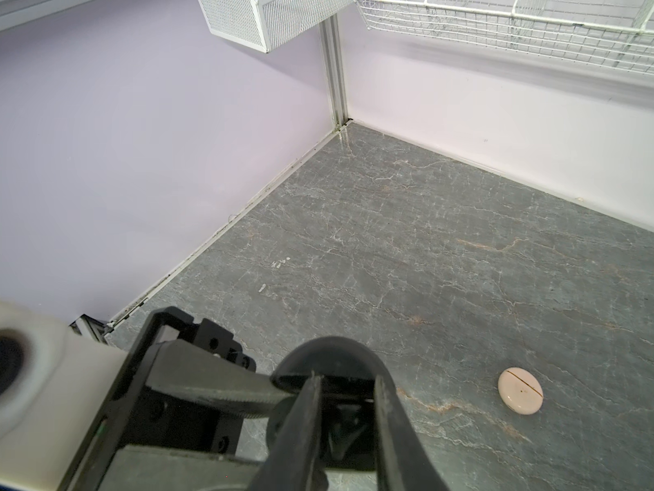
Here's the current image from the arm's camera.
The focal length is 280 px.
Q: Along the viewing direction, how far away is the spot at pixel x=518, y=127? Use cm.
A: 50.4cm
Q: Which of the spot at pixel x=262, y=137 and the spot at pixel x=552, y=318 is at the greater distance from the camera?
A: the spot at pixel x=262, y=137
Q: Distance to the spot at pixel x=247, y=86 exceeds distance to the spot at pixel x=332, y=405 by how much? Use cm.
A: 46.2cm
Q: Estimate the distance between the camera and the spot at pixel x=184, y=296. Use cm.
A: 53.4cm
Q: What is the direct line distance between the spot at pixel x=384, y=203 and the spot at pixel x=247, y=86? Use cm.
A: 35.8cm
